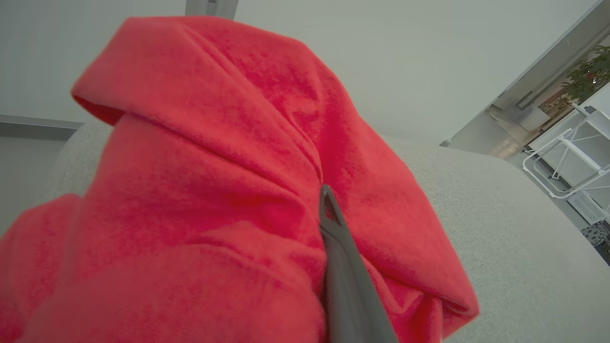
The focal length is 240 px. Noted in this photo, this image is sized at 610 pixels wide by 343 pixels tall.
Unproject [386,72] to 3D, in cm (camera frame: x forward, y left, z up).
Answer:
(65.5, -22.8, 33.0)

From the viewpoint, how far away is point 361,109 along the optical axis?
0.738m

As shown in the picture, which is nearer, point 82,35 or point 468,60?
point 82,35

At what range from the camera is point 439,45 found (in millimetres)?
625

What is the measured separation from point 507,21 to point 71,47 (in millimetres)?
1035

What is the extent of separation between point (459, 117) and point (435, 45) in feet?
1.327

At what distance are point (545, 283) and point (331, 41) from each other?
59.6cm

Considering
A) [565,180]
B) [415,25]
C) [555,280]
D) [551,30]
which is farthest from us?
[565,180]

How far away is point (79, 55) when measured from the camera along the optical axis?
0.419m

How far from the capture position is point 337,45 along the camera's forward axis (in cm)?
55.5

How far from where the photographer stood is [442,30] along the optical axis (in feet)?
1.931

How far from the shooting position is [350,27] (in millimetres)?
531

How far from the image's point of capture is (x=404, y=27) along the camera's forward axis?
22.08 inches

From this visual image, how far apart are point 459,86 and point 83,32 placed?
0.998 m

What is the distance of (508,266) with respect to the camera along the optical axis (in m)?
0.275

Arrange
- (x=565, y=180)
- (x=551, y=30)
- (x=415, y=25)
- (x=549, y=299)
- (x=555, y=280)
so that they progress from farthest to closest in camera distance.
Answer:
(x=565, y=180), (x=551, y=30), (x=415, y=25), (x=555, y=280), (x=549, y=299)

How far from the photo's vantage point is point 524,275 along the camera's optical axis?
0.910 feet

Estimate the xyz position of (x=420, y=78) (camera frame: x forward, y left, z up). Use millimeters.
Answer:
(705, -352, 339)

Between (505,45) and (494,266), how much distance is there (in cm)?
78.0

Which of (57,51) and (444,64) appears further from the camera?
(444,64)

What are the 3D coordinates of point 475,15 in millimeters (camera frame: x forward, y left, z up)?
(576, -441, 448)

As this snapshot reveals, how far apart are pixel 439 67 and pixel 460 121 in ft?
1.119

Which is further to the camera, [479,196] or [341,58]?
[341,58]
